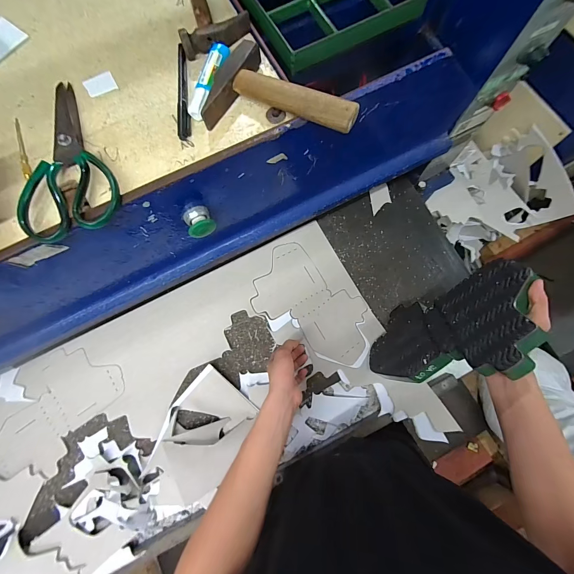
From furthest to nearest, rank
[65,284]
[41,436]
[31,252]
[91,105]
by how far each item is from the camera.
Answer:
[41,436] → [65,284] → [91,105] → [31,252]

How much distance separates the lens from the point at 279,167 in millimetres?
390

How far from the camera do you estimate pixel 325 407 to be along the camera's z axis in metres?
0.590

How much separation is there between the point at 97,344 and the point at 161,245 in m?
0.322

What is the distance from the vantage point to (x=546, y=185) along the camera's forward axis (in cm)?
99.8

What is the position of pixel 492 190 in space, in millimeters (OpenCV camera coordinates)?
(795, -372, 1108)

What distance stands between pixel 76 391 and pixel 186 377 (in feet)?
0.715

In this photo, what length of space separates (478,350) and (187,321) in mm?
524

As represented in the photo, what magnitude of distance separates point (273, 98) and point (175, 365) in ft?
1.673

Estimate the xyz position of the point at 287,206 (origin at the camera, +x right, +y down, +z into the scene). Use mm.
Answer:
(0, -143, 508)

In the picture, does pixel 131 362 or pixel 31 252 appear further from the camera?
pixel 131 362

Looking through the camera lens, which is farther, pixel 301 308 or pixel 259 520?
pixel 301 308

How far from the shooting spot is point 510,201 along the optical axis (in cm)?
108.1

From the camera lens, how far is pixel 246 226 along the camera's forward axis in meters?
0.504

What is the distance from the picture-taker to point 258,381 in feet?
1.895

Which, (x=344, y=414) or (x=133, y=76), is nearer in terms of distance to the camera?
(x=133, y=76)

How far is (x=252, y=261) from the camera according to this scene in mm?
629

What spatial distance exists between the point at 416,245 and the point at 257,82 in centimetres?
47.8

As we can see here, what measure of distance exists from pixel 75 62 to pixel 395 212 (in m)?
0.609

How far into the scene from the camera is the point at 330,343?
1.958 feet

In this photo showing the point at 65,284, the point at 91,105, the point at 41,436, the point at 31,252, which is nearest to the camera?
the point at 31,252

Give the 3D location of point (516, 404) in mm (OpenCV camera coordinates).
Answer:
(313, 160, 392)

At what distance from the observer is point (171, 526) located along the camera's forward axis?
1.810ft
